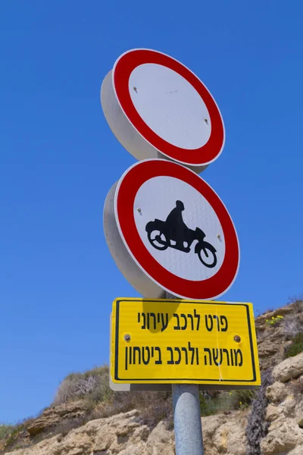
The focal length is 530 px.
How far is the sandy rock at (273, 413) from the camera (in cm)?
752.0
